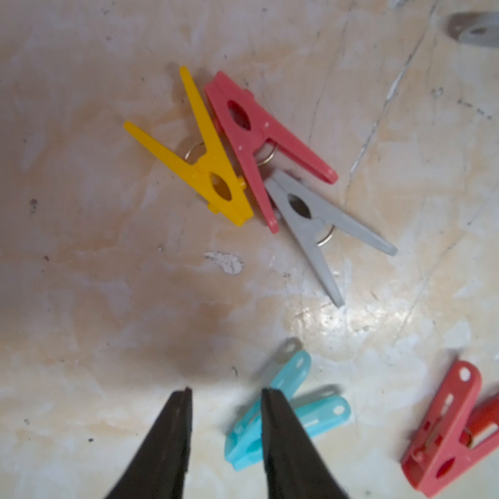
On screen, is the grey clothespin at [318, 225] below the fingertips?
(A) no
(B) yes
A
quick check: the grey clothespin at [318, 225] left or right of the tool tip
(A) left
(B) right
B
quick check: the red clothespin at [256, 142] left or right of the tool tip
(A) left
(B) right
B
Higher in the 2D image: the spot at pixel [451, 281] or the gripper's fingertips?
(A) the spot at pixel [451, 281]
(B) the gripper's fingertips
A
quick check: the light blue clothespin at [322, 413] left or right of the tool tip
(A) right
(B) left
A
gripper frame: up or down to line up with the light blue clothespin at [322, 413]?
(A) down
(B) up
A
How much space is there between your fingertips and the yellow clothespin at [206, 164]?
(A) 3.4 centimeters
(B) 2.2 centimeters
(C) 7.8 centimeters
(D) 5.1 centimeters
C
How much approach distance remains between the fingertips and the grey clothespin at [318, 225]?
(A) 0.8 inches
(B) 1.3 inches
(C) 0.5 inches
B
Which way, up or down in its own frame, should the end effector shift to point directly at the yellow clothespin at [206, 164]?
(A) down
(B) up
B
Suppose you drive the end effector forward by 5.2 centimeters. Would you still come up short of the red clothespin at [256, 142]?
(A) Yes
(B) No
B
